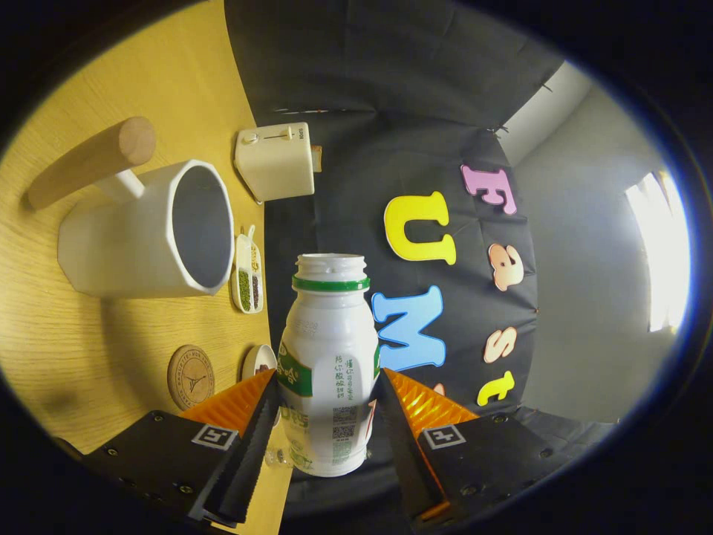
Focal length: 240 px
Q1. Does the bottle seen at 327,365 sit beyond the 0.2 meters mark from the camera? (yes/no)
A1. No.

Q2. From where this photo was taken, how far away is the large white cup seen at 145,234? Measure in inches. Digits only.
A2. 3.0

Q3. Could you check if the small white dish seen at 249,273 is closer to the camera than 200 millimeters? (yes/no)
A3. No.

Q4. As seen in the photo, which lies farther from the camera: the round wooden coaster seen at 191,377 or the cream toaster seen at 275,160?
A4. cream toaster

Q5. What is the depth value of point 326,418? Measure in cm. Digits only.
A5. 10.2

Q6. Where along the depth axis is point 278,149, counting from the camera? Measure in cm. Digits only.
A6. 41.1

